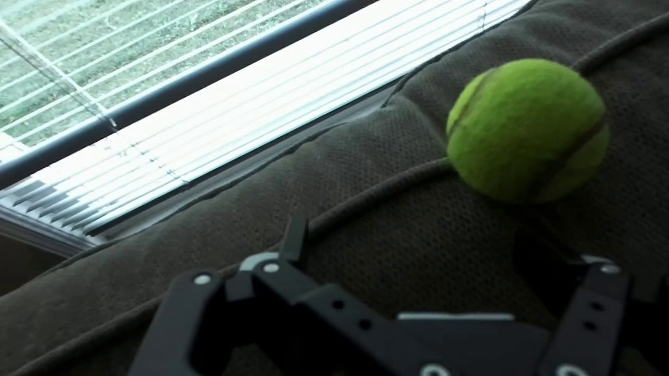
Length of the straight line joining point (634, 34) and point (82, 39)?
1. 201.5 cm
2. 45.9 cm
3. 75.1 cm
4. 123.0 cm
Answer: 2. 45.9 cm
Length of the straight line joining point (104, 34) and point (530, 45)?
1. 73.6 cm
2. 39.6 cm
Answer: 2. 39.6 cm
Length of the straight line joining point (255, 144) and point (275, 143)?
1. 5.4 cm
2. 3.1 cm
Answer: 2. 3.1 cm
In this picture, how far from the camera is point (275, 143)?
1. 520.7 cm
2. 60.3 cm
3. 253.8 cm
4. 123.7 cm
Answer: 2. 60.3 cm
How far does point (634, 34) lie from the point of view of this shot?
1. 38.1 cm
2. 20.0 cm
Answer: 2. 20.0 cm
